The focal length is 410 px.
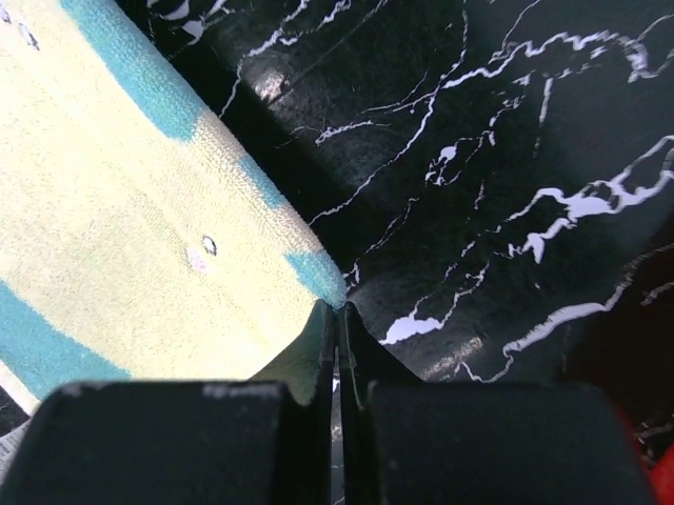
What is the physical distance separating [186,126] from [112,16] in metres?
0.050

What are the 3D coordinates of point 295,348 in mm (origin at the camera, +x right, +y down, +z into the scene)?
(-11, 22, 99)

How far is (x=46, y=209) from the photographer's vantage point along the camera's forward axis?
214mm

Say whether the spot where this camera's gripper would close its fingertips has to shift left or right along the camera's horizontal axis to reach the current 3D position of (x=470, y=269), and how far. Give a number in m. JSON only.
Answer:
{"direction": "right", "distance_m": 0.062}

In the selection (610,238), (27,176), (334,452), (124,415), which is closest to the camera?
(124,415)

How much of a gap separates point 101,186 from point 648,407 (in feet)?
0.935

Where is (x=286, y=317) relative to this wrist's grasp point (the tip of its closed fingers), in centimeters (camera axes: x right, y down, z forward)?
(-2.2, 0.7, 2.9)

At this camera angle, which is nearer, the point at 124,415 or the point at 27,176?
the point at 124,415

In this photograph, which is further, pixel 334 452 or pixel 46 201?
pixel 46 201

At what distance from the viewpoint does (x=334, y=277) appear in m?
0.147

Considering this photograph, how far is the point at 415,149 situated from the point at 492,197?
0.040 meters

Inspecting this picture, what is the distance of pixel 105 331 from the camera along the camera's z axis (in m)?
0.220

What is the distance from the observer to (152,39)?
19.6 centimetres

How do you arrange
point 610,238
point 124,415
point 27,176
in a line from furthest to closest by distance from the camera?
point 27,176 > point 610,238 > point 124,415

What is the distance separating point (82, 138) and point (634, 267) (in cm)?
26.5

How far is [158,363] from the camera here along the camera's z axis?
0.219 metres

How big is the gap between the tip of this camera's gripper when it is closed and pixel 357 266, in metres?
0.055

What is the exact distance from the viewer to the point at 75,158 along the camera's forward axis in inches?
8.05

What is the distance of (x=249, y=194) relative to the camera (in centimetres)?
15.4

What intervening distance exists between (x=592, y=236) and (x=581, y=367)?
0.206 feet

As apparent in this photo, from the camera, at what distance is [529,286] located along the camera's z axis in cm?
18.9

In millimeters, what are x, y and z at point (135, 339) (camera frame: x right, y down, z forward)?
(-109, 44, 218)

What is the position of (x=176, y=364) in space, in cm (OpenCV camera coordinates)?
(-8.7, 5.7, 21.8)

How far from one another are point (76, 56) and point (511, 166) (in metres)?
0.190

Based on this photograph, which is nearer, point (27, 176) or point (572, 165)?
point (572, 165)

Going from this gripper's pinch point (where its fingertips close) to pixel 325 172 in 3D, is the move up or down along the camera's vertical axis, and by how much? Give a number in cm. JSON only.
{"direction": "up", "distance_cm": 5.9}

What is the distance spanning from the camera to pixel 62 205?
211 mm
